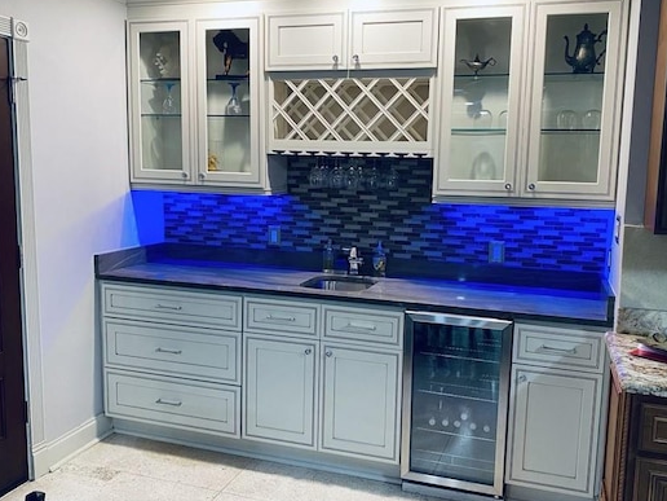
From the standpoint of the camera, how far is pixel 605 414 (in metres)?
2.54

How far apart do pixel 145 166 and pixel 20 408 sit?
1.43m

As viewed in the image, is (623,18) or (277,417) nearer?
(623,18)

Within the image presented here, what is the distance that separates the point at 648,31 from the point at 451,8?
2.97 feet

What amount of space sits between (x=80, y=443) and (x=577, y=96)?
3096 mm

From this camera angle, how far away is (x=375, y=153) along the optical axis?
3.09 metres

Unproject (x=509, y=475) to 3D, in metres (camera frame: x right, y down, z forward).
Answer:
(0.81, 1.03, 2.78)

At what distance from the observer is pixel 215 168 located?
3.41 metres

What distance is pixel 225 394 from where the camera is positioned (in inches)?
127

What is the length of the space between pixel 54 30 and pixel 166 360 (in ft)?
5.73

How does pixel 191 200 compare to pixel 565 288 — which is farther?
pixel 191 200

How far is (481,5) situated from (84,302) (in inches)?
99.2

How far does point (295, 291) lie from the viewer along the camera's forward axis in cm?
302

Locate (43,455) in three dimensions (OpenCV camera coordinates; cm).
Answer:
(-144, 102, 306)

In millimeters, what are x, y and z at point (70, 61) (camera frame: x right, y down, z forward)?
(-1317, -946, 3090)

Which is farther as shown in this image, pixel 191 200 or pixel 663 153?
pixel 191 200

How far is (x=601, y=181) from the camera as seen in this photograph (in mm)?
2777

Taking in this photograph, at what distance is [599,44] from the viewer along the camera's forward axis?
9.06 ft

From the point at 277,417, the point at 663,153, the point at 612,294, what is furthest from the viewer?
the point at 277,417

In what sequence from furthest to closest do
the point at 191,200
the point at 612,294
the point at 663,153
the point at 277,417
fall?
the point at 191,200
the point at 277,417
the point at 612,294
the point at 663,153

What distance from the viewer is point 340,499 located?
114 inches

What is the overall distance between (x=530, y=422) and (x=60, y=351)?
234cm

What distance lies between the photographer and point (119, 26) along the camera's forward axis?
134 inches
